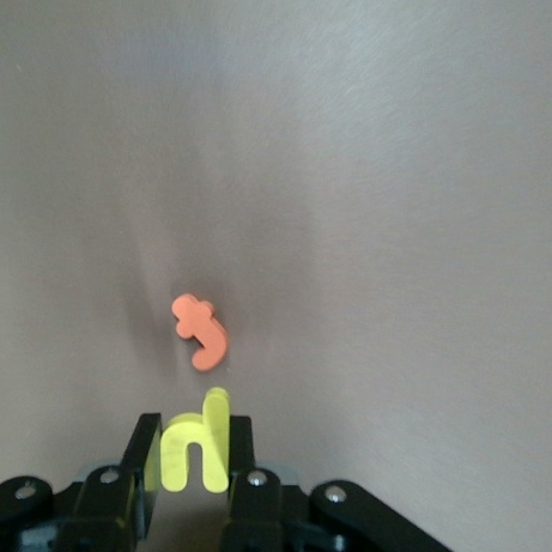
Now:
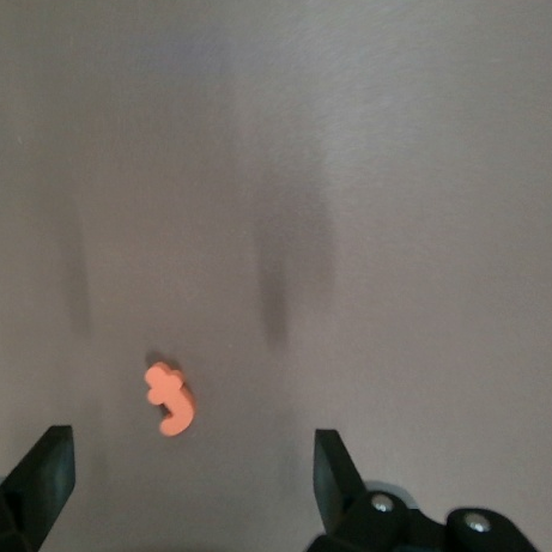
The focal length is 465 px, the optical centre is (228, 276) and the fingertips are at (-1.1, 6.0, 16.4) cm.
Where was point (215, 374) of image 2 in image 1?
[244, 304]
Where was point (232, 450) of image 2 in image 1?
[271, 382]
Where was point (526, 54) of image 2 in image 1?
out of view
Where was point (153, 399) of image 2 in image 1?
[182, 332]
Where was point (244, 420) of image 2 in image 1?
[282, 349]
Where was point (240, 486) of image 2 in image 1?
[282, 421]
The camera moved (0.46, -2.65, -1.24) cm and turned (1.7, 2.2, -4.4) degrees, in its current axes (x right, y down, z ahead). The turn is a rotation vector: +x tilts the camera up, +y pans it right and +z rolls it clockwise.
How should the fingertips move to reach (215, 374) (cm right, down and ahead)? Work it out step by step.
In image 1: (244, 304)
Lens distortion: small
With the camera's turn undone = (244, 304) rotated by (-1.7, -2.2, 4.4) degrees = (223, 318)
Disparity in y = 318 − 374 = -56 px
Pixels from centre = 318 − 276 = 42 px
Depth = (focal length × move down − pixels from centre × move ahead) ÷ disparity = (465 × (-2.65) − 42 × (-1.24)) ÷ (-56) = (-1232.25 − (-52.08)) ÷ (-56) = -1180.17 ÷ (-56) = 21.1 cm
Right of the camera = (x − centre x) × depth ÷ focal length = (215 − 228) × 21.1 ÷ 465 = -0.6 cm
Down from the camera = (y − centre y) × depth ÷ focal length = (374 − 276) × 21.1 ÷ 465 = 4.4 cm
From the fingertips = (right, down, depth) − fingertips = (-0.6, 4.4, 21.1) − (-1.1, 6.0, 16.4) = (0.5, -1.6, 4.7) cm
Between the fingers? no
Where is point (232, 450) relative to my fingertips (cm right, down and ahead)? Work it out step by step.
In image 1: (271, 382)
Lens distortion: small
With the camera's turn undone = (271, 382) rotated by (-1.7, -2.2, 4.4) degrees = (244, 399)
Disparity in y = 399 − 450 = -51 px
Pixels from centre = 399 − 276 = 123 px
Depth = (focal length × move down − pixels from centre × move ahead) ÷ disparity = (465 × (-2.65) − 123 × (-1.24)) ÷ (-51) = (-1232.25 − (-152.52)) ÷ (-51) = -1079.73 ÷ (-51) = 21.2 cm
Right of the camera = (x − centre x) × depth ÷ focal length = (232 − 228) × 21.2 ÷ 465 = 0.2 cm
Down from the camera = (y − centre y) × depth ÷ focal length = (450 − 276) × 21.2 ÷ 465 = 7.9 cm
From the fingertips = (right, down, depth) − fingertips = (0.2, 7.9, 21.2) − (-1.1, 6.0, 16.4) = (1.3, 1.9, 4.8) cm
Between the fingers? no
